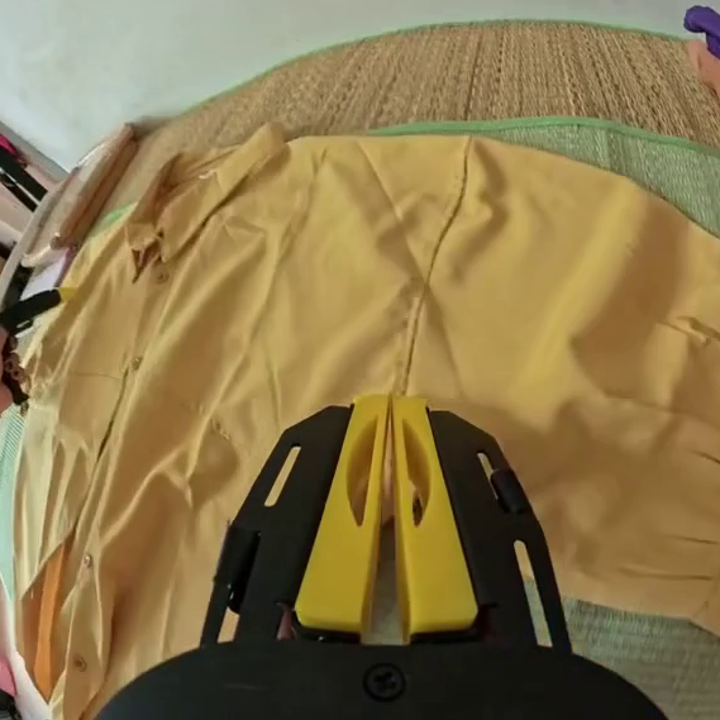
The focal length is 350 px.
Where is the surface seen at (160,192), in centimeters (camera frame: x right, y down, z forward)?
(-31.7, -27.1, 48.7)

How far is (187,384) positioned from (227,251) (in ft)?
0.50

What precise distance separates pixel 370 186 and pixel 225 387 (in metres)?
0.23

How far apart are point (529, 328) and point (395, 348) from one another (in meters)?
0.09

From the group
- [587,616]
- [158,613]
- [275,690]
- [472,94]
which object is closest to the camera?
[275,690]

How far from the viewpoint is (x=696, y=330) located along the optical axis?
0.533 feet

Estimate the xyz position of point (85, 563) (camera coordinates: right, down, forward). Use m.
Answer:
(-0.345, 0.233, 0.311)

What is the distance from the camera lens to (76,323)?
1.737ft

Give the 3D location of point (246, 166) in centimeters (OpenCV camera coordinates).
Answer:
(-14.3, -24.3, 39.9)

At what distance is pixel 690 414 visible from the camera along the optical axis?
0.15m

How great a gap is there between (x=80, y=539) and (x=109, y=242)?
0.49 metres

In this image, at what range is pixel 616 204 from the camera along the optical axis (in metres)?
0.21

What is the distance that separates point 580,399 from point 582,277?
0.09 metres

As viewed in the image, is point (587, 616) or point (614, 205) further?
point (614, 205)

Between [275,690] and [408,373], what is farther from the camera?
[408,373]

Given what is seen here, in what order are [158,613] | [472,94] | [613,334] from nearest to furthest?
[613,334], [158,613], [472,94]

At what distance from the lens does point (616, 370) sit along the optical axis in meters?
0.18

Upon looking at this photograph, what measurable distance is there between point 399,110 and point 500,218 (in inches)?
8.95

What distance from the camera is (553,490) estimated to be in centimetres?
16.4

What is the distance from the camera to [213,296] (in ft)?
1.15

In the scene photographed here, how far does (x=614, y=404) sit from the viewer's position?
0.17 m

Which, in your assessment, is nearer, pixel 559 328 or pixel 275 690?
pixel 275 690

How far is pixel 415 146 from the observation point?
0.30 m
